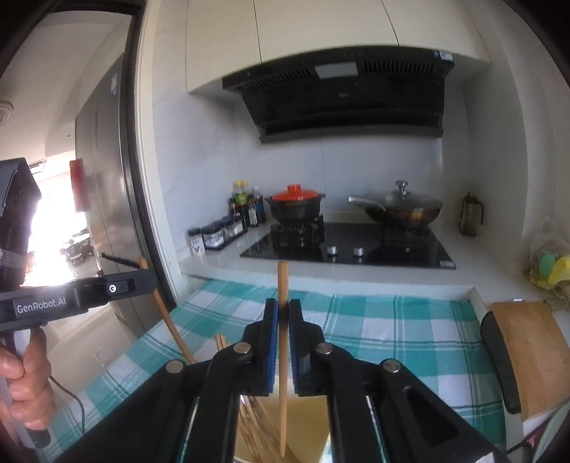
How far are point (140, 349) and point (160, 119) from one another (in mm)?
796

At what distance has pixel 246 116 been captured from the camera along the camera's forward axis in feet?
3.52

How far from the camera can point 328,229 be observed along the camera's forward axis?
0.96 metres

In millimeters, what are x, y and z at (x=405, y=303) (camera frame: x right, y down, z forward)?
(331, 151, 503)

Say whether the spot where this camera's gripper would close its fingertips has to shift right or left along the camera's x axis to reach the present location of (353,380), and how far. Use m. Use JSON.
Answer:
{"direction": "right", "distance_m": 0.023}

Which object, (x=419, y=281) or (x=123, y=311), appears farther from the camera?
(x=123, y=311)

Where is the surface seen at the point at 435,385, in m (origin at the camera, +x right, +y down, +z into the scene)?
(0.286, 0.257, 0.267)

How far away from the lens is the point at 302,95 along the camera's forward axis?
0.77 meters

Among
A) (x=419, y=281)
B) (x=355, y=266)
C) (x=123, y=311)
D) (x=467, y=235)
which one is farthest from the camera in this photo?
(x=123, y=311)

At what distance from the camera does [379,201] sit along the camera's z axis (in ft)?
2.17

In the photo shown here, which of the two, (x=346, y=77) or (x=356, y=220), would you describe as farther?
(x=356, y=220)

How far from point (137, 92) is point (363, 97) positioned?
0.88 metres

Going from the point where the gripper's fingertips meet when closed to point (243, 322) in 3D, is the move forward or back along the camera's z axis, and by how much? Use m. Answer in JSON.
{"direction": "forward", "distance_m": 0.412}

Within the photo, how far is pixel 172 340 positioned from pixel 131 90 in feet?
2.90

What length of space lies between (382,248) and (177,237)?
0.78 m

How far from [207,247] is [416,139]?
107.4 cm

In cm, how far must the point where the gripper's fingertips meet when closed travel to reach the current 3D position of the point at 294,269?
54.4

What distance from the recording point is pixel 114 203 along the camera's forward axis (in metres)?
0.81

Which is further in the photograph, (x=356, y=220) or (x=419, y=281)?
(x=356, y=220)

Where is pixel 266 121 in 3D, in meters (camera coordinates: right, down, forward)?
(-0.072, -0.586, 0.910)

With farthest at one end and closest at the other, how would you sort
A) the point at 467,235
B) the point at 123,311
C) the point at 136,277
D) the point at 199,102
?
the point at 123,311
the point at 199,102
the point at 467,235
the point at 136,277

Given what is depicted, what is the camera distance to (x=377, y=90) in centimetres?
64.5

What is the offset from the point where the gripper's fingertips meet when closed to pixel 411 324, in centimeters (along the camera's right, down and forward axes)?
(31.0, 15.1, 30.6)

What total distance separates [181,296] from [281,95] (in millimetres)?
959

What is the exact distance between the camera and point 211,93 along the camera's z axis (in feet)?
2.69

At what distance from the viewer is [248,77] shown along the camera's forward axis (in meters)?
0.64

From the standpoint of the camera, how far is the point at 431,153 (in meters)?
0.79
